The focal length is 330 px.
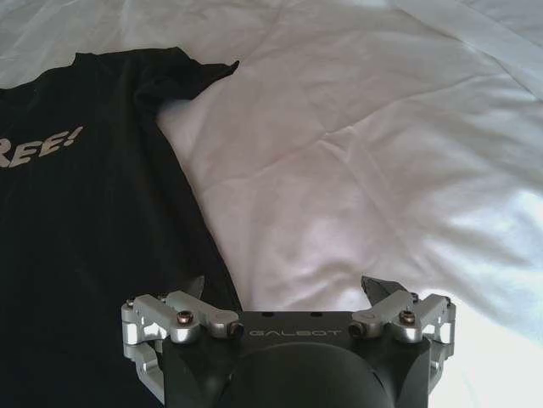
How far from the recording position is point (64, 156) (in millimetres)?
428

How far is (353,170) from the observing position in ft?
0.970

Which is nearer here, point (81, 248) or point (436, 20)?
point (81, 248)

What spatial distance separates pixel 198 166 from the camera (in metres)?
0.361

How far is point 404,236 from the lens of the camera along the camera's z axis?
0.822 ft

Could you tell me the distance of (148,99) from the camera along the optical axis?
1.373 ft

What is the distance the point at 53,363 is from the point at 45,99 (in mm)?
447

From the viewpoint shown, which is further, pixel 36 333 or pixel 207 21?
pixel 207 21

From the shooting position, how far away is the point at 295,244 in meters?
0.276

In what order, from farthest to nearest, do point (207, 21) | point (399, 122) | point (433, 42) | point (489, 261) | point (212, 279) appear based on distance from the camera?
point (207, 21) → point (433, 42) → point (399, 122) → point (212, 279) → point (489, 261)

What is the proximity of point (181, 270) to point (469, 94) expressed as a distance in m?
0.309

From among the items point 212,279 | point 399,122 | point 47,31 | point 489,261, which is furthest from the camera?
point 47,31

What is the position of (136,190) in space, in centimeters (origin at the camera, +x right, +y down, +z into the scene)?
(-13.5, -1.7, 34.0)

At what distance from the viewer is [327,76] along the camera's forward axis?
1.246ft

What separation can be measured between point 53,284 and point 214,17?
1.745 ft

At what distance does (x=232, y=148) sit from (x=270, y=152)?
47 millimetres

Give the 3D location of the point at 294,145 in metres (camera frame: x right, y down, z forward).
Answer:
(0.027, -0.062, 0.333)

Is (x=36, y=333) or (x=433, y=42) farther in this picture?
(x=433, y=42)

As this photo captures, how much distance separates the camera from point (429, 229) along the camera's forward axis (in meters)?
0.248

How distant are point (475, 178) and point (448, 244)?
6.3 cm

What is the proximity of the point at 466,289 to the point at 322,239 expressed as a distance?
10.6 cm

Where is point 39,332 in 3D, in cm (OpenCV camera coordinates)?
(-19.4, 10.6, 27.9)

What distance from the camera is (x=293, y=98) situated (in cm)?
37.5
